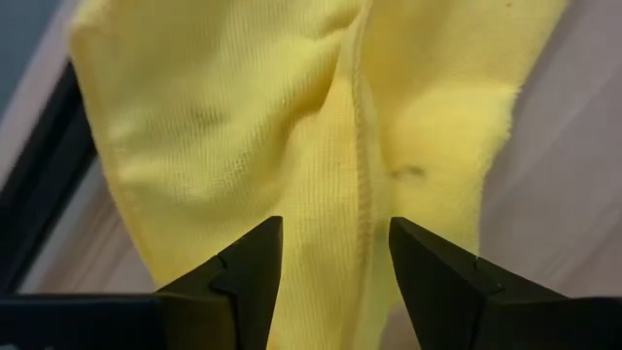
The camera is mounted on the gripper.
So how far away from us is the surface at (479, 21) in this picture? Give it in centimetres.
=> It's roughly 13.9 cm from the lens.
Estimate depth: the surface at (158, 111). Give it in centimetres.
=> Close to 13.8 cm.
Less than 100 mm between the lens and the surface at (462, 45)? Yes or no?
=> No.
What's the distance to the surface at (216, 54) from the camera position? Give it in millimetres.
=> That's 139 mm.
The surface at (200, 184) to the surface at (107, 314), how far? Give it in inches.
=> Around 4.4 in.
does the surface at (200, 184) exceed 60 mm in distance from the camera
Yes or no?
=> Yes.
